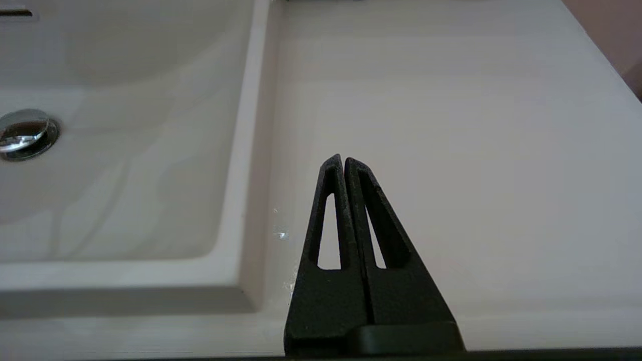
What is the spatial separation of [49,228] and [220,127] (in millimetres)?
198

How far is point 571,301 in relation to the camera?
226mm

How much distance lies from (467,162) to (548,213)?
7.5 cm

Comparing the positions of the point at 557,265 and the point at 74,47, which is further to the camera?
the point at 74,47

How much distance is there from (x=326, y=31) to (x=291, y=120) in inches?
5.65

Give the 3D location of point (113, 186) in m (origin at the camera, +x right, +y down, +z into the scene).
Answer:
(-0.222, 0.005, 0.343)

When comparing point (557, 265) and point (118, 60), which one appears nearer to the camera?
point (557, 265)

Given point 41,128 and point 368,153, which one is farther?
point 41,128

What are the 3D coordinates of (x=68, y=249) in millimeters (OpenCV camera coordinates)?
(-240, 64, 306)

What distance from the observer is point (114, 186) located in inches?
13.49

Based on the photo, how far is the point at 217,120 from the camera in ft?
1.127

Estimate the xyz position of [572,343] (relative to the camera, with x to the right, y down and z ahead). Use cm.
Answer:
(16.6, 10.7, 21.3)

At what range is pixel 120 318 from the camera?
232 mm

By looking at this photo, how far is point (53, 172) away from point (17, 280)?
0.228 metres

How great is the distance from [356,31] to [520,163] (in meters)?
0.238

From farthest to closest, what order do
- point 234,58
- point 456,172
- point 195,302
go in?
point 234,58 > point 456,172 > point 195,302

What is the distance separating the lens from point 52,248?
0.309 metres

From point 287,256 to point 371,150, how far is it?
12.5 cm

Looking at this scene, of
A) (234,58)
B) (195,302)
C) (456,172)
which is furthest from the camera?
(234,58)

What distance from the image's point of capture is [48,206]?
1.109ft

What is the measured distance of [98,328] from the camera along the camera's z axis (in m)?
0.229

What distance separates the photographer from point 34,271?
192 millimetres

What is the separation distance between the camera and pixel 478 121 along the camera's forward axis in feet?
1.041
